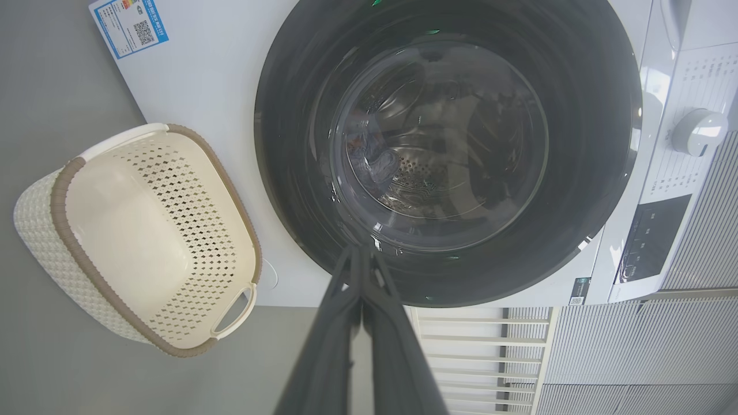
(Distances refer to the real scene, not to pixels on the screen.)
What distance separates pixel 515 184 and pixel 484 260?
118mm

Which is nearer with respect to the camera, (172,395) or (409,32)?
(409,32)

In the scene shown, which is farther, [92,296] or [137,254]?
[137,254]

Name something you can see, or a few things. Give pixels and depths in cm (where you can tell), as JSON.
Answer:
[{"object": "door", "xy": [288, 144], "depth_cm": 36.9}, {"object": "basket", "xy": [144, 242], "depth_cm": 44.2}, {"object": "white knob", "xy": [698, 131]}]

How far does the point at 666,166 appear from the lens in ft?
1.093

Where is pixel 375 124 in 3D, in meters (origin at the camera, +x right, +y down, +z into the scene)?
(0.009, -0.107, 0.394)

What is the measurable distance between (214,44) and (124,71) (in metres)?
0.171

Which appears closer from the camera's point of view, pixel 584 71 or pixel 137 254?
pixel 584 71

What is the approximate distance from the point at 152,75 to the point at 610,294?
2.583 ft

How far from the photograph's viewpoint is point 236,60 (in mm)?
366

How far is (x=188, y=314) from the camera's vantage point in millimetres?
426

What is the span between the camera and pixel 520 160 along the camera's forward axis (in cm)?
36.5

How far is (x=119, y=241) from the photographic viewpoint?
405mm

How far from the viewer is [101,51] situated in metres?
0.397

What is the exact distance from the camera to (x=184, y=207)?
0.468m

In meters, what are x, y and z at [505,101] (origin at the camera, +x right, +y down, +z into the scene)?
(0.170, -0.123, 0.344)

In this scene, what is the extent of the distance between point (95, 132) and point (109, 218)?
125 mm

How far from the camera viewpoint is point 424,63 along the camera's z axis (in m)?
0.341
